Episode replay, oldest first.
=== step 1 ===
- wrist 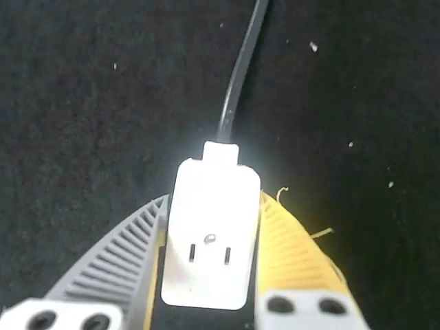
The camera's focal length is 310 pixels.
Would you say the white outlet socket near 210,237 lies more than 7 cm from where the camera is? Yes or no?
yes
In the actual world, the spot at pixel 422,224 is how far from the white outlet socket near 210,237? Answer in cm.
8.7 cm
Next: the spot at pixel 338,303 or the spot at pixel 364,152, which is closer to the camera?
the spot at pixel 338,303
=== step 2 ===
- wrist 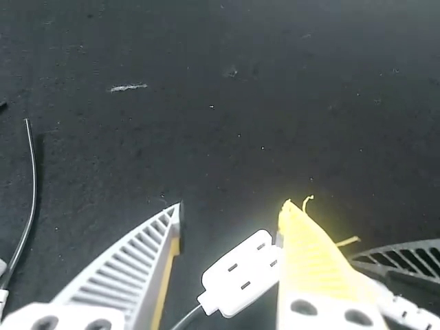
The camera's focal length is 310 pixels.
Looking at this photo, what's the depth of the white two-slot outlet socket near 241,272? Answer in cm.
18.1 cm
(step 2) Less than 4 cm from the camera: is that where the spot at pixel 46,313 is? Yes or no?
no
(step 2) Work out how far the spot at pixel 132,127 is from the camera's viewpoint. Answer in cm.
26.7 cm
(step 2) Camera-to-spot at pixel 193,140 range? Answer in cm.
26.2 cm
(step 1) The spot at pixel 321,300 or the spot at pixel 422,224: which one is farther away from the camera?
the spot at pixel 422,224
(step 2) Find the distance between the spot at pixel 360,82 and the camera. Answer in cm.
31.5 cm
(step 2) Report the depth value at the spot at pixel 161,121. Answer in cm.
27.3 cm
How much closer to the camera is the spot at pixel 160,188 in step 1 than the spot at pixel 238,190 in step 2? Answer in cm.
12.1 cm
